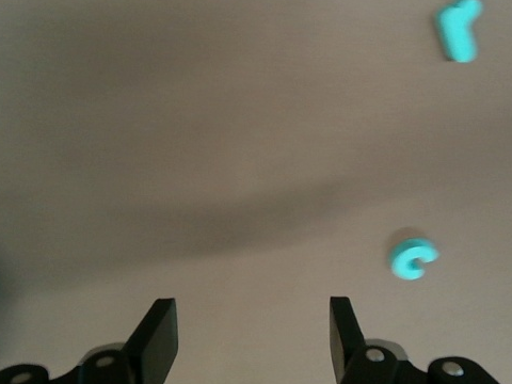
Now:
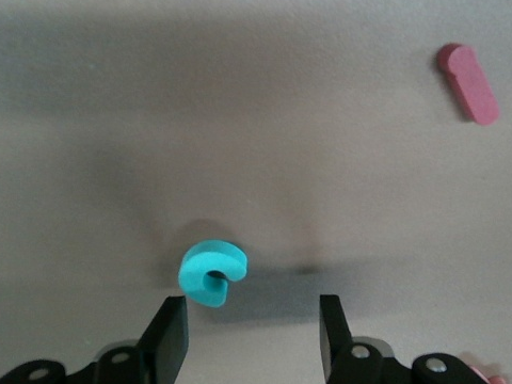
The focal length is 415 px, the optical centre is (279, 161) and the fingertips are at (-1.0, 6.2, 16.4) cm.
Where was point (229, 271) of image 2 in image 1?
[424, 256]
